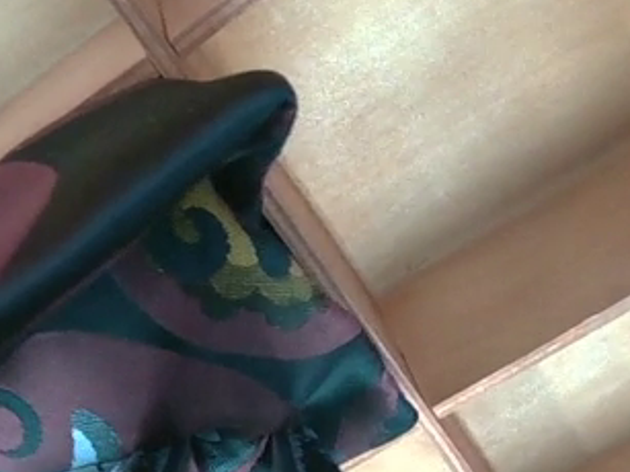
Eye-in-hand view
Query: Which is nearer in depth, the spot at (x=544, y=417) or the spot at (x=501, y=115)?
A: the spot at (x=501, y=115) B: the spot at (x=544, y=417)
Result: A
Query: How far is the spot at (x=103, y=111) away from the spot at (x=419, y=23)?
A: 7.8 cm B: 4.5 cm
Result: A
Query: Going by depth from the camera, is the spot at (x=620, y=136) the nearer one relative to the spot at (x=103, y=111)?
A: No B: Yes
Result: A
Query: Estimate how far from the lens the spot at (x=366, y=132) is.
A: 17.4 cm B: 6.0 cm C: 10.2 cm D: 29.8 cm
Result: A
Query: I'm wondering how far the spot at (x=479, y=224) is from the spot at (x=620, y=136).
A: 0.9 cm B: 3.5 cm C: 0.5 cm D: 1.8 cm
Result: B
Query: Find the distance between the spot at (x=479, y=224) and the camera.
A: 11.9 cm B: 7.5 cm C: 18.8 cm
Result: C
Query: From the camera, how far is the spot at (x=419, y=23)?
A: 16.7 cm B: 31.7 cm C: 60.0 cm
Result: A
